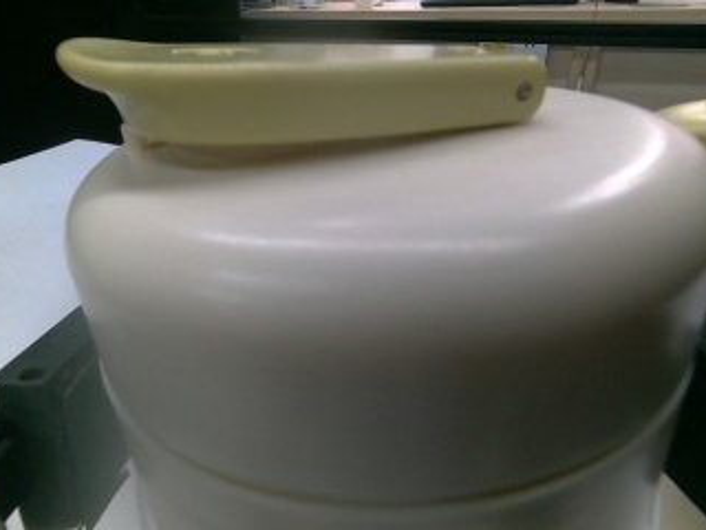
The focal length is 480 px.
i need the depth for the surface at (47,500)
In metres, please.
0.062 metres
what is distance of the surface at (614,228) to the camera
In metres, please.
0.049 metres
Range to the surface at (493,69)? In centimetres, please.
6.2 centimetres
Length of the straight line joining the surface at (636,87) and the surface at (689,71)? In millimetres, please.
102 millimetres
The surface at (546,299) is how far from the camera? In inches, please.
1.8 inches
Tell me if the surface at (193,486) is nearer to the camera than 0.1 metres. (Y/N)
Y
